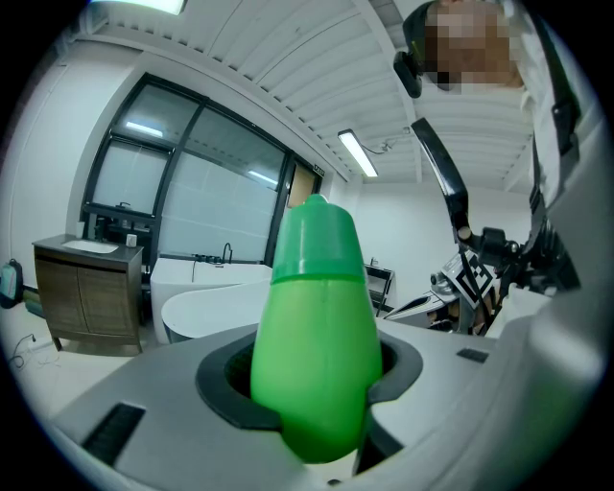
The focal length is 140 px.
Looking from the camera, how much further away is the surface at (312, 167) than the surface at (271, 198)?
Options: 0.43 m | 0.30 m | 0.63 m | 0.21 m
Answer: 0.43 m
Between the surface at (410, 205) and the surface at (248, 162), what's the distance?
Options: 2.92 m | 10.98 m | 5.66 m | 21.30 m
Answer: 2.92 m
Could you estimate how far the surface at (410, 205) is from the camera?
Options: 2.44 m | 6.82 m | 4.08 m | 1.46 m
Answer: 2.44 m
Need the farther of the surface at (248, 162) and the surface at (418, 263) from the camera.
Options: the surface at (418, 263) | the surface at (248, 162)
Answer: the surface at (418, 263)
